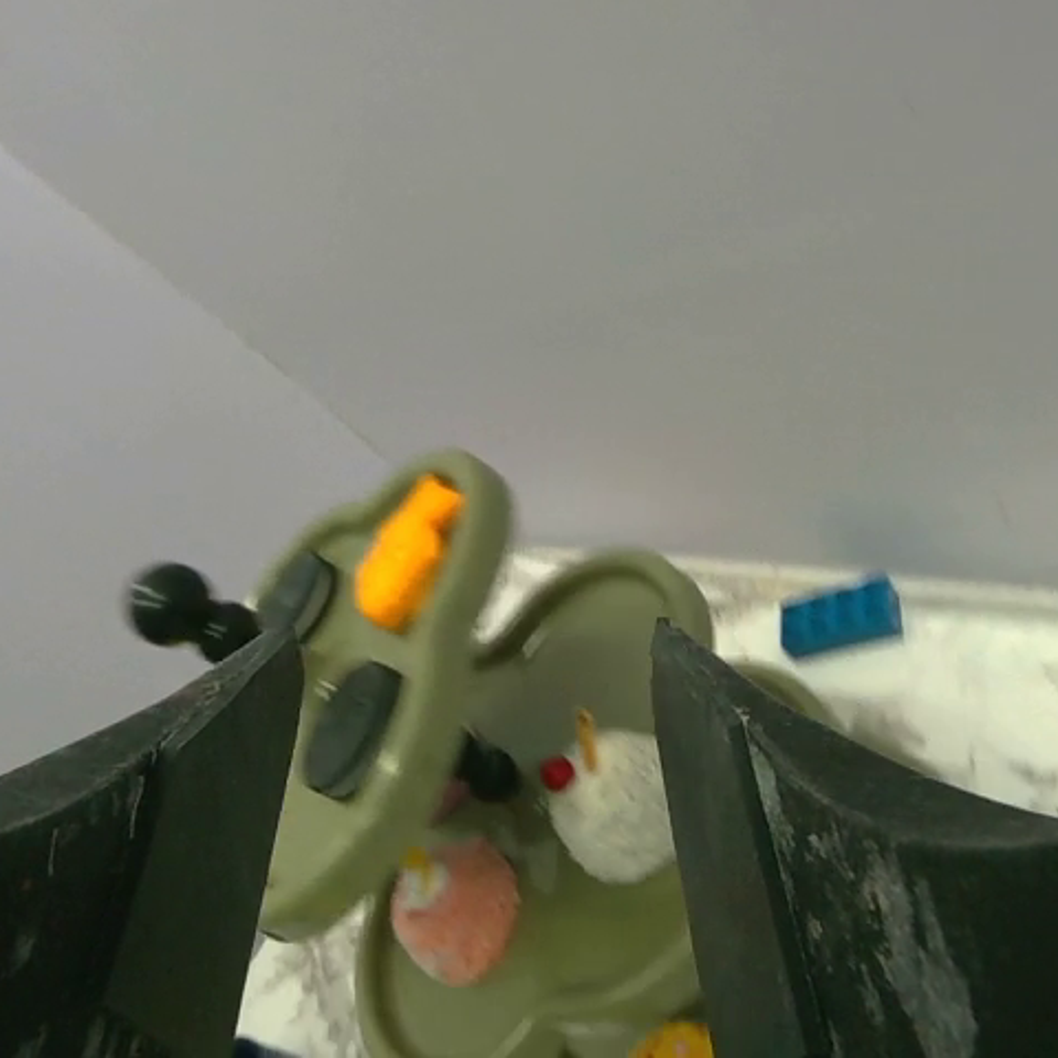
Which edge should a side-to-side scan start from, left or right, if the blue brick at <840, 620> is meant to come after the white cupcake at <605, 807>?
left
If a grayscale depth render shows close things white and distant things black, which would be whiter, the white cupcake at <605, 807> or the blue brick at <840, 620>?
the white cupcake
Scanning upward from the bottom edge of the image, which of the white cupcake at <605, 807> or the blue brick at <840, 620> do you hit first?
the white cupcake
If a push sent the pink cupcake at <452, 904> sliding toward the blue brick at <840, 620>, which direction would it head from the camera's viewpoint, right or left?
right
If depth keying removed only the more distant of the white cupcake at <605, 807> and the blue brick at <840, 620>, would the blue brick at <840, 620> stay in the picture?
no
